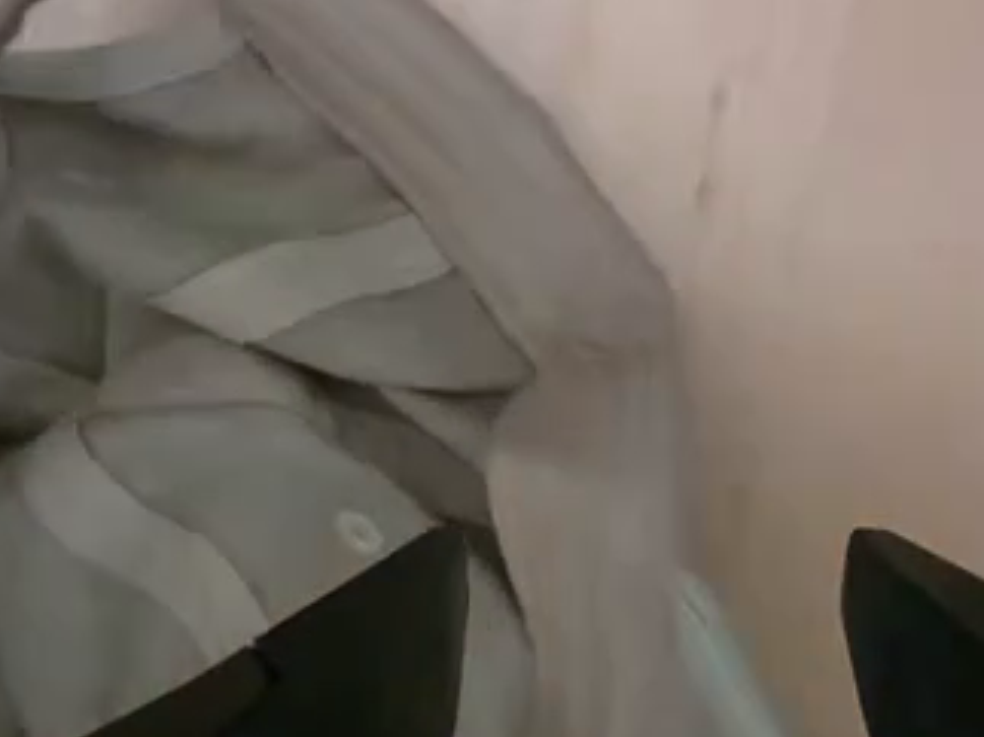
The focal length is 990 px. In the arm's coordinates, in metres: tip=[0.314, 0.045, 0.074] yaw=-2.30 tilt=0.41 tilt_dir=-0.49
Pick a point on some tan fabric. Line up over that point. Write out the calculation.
Tan fabric: at (172, 309)
Spot straight below the gripper: (666, 544)
Error right in the image ≈ -0.089 m
Error up in the image ≈ 0.041 m
Image right, in the arm's axes = (cos(yaw), sin(yaw)) = (cos(-2.30), sin(-2.30)) = (-0.666, -0.746)
Image up, in the arm's axes = (-sin(yaw), cos(yaw)) = (0.746, -0.666)
Move = error right × image right + error up × image up = -0.089 × (-0.666, -0.746) + 0.041 × (0.746, -0.666) = (0.090, 0.039) m
Target = tip + move = (0.314, 0.045) + (0.090, 0.039) = (0.404, 0.084) m
Length of the move = √(0.090² + 0.039²) = 0.098 m
Already lined up (within 0.02 m)? 0.098 ≥ 0.02, so no
